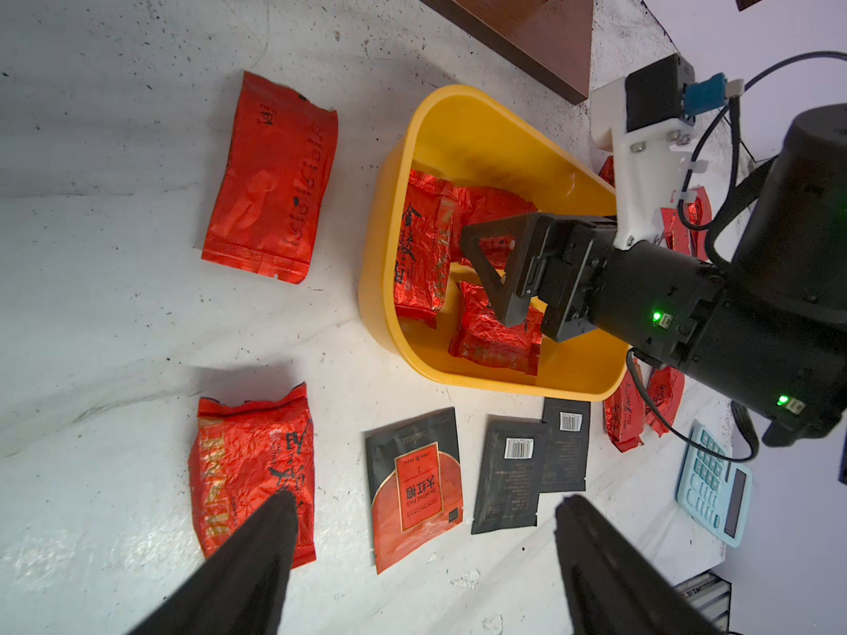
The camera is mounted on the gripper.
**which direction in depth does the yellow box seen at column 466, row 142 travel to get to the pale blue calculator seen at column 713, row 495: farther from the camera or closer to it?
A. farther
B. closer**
A

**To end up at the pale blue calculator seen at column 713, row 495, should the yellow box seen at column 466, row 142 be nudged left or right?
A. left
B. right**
B

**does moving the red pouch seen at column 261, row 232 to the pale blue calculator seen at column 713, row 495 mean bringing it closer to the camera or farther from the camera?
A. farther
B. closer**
A

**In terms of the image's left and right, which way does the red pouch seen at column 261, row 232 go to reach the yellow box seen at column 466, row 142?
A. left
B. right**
B

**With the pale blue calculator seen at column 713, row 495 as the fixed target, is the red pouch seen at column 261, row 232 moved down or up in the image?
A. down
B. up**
A

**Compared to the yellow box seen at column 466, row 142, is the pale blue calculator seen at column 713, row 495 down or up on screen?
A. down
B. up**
A

